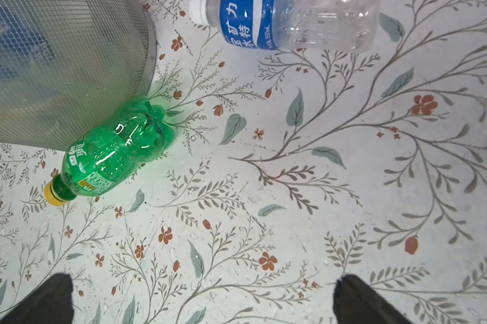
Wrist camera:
Operator: What's the forward offset of the green bottle at pixel column 113, row 149 from the fingertips along the tool axis?
Robot: 16.8 centimetres
Operator: What lateral offset separates the green bottle at pixel column 113, row 149 from the gripper's fingertips?
Robot: left: 9.0 centimetres
